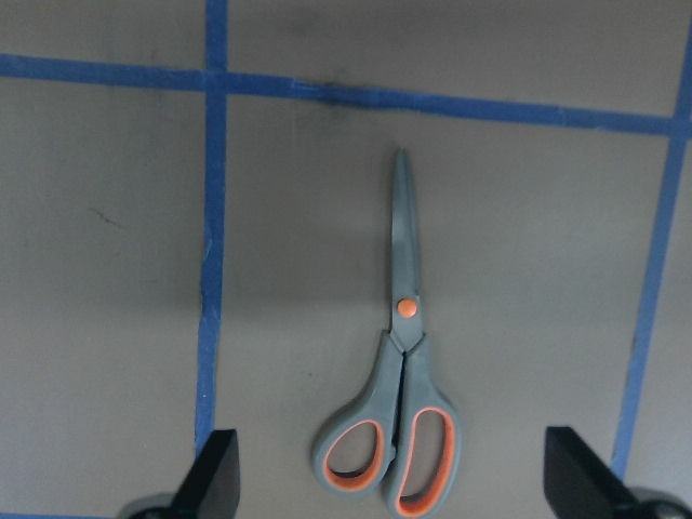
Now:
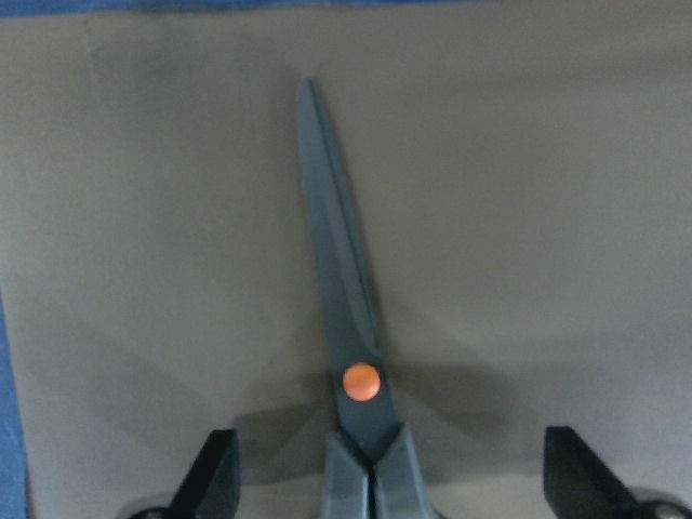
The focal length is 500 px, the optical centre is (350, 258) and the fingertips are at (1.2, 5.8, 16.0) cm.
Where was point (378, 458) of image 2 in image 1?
[409, 350]
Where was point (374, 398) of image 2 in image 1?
[413, 317]
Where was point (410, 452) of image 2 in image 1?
[429, 350]
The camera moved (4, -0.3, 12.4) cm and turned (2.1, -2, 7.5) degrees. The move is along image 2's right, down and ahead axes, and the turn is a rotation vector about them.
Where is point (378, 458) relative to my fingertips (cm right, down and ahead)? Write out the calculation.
In image 1: (409, 350)
Lens distortion: small
Corrected for the turn = (409, 350) rotated by (-2.1, 2, -7.5) degrees = (440, 360)
Disparity in y = 360 - 458 = -98 px
Pixels from centre = 360 - 258 = 102 px
Depth = (focal length × move down - pixels from centre × move ahead) / disparity = (500 × (-0.3) - 102 × 12.4) / (-98) = (-150 - 1264.8) / (-98) = -1414.8 / (-98) = 14.4 cm
Right of the camera = (x - centre x) × depth / focal length = (378 - 350) × 14.4 / 500 = 0.8 cm
Down from the camera = (y - centre y) × depth / focal length = (458 - 258) × 14.4 / 500 = 5.8 cm
From the fingertips = (right, down, depth) - fingertips = (0.8, 5.8, 14.4) - (1.2, 5.8, 16.0) = (-0.4, 0.0, -1.6) cm
Would the fingertips close on that exact spot? yes
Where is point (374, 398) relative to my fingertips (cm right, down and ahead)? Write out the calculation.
In image 1: (413, 317)
Lens distortion: small
Corrected for the turn = (413, 317) rotated by (-2.1, 2, -7.5) degrees = (440, 326)
Disparity in y = 326 - 398 = -72 px
Pixels from centre = 326 - 258 = 68 px
Depth = (focal length × move down - pixels from centre × move ahead) / disparity = (500 × (-0.3) - 68 × 12.4) / (-72) = (-150 - 843.2) / (-72) = -993.2 / (-72) = 13.8 cm
Right of the camera = (x - centre x) × depth / focal length = (374 - 350) × 13.8 / 500 = 0.7 cm
Down from the camera = (y - centre y) × depth / focal length = (398 - 258) × 13.8 / 500 = 3.9 cm
From the fingertips = (right, down, depth) - fingertips = (0.7, 3.9, 13.8) - (1.2, 5.8, 16.0) = (-0.5, -1.9, -2.2) cm
Would the fingertips close on that exact spot? no
